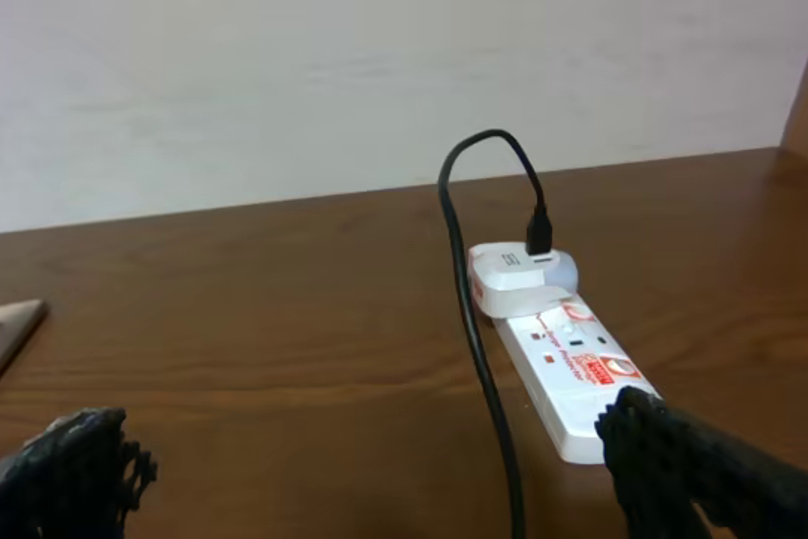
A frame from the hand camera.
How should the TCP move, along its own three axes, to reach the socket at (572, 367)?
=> Right 13.3 centimeters, down 10.5 centimeters and forward 17.0 centimeters.
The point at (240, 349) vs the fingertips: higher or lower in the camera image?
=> Higher.
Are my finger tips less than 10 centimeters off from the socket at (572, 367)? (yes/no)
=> No.
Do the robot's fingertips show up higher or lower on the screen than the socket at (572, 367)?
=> Lower.
